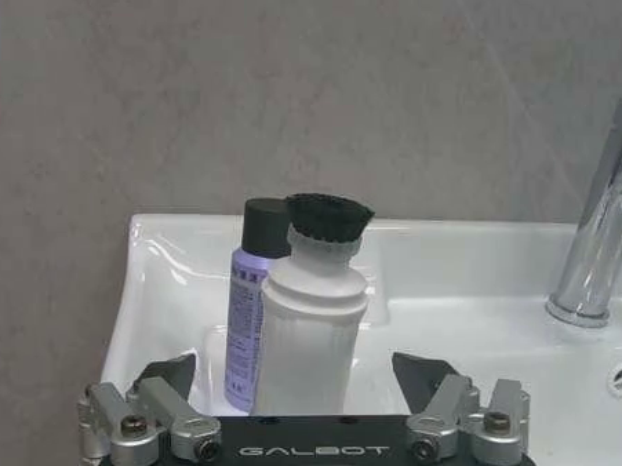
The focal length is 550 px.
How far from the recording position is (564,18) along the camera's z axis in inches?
18.48

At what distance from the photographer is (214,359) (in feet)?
1.138

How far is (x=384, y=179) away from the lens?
473 millimetres

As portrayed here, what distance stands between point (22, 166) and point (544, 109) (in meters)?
0.437

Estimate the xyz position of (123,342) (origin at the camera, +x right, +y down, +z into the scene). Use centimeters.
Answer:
(-9.9, 5.8, 27.9)

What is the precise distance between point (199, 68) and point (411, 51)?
0.562 ft

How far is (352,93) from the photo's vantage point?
0.445 meters

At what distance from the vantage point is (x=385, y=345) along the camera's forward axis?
1.328 ft

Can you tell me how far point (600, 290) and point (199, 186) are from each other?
13.55 inches

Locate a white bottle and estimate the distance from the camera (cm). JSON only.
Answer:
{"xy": [306, 321], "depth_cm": 18.5}

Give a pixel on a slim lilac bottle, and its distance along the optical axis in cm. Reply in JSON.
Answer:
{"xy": [246, 321], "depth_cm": 29.0}

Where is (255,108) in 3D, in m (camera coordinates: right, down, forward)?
(-0.044, -0.099, 0.429)

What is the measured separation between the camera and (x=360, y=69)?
1.446 feet

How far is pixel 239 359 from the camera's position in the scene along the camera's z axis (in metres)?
0.296

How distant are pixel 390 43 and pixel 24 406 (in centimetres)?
43.9

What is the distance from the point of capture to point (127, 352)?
10.66 inches
